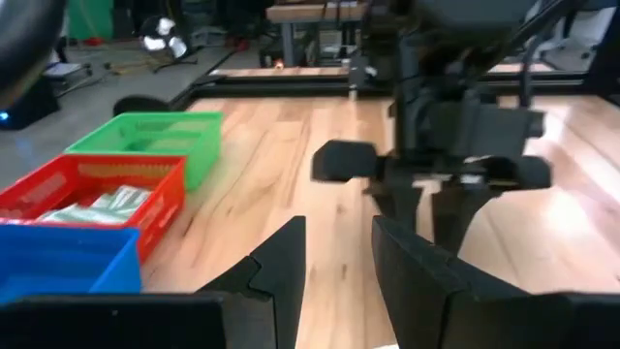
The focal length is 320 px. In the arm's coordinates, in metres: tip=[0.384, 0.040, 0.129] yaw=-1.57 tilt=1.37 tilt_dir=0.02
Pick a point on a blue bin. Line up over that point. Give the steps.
Blue bin: pixel (59, 261)
Where the gripper would land: below the picture
Gap right in the picture ≈ -0.236 m
Gap up in the picture ≈ 0.102 m
Picture right, in the arm's axes = (cos(yaw), sin(yaw)) = (cos(-1.57), sin(-1.57)) = (0.001, -1.000)
Picture up, in the arm's axes = (-sin(yaw), cos(yaw)) = (1.000, 0.001)
Move = gap right * picture right + gap up * picture up = -0.236 * (0.001, -1.000) + 0.102 * (1.000, 0.001) = (0.102, 0.236) m
Goal = tip + move = (0.384, 0.040) + (0.102, 0.236) = (0.486, 0.276) m
Length of the move = sqrt(0.102^2 + 0.236^2) = 0.257 m
Lined up already (within 0.02 m)? 0.257 >= 0.02, so no
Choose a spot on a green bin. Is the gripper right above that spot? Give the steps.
Green bin: pixel (140, 134)
Where the gripper would land: below the picture
Gap right in the picture ≈ -0.266 m
Gap up in the picture ≈ 0.328 m
Picture right, in the arm's axes = (cos(yaw), sin(yaw)) = (cos(-1.57), sin(-1.57)) = (0.001, -1.000)
Picture up, in the arm's axes = (-sin(yaw), cos(yaw)) = (1.000, 0.001)
Move = gap right * picture right + gap up * picture up = -0.266 * (0.001, -1.000) + 0.328 * (1.000, 0.001) = (0.328, 0.266) m
Goal = tip + move = (0.384, 0.040) + (0.328, 0.266) = (0.712, 0.306) m
Length of the move = sqrt(0.328^2 + 0.266^2) = 0.422 m
Lined up (within 0.02 m)? 0.422 >= 0.02, so no
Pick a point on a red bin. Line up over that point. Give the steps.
Red bin: pixel (76, 177)
Where the gripper would land: below the picture
Gap right in the picture ≈ -0.289 m
Gap up in the picture ≈ 0.215 m
Picture right, in the arm's axes = (cos(yaw), sin(yaw)) = (cos(-1.57), sin(-1.57)) = (0.001, -1.000)
Picture up, in the arm's axes = (-sin(yaw), cos(yaw)) = (1.000, 0.001)
Move = gap right * picture right + gap up * picture up = -0.289 * (0.001, -1.000) + 0.215 * (1.000, 0.001) = (0.215, 0.289) m
Goal = tip + move = (0.384, 0.040) + (0.215, 0.289) = (0.599, 0.329) m
Length of the move = sqrt(0.215^2 + 0.289^2) = 0.360 m
Lined up already (within 0.02 m)? 0.360 >= 0.02, so no
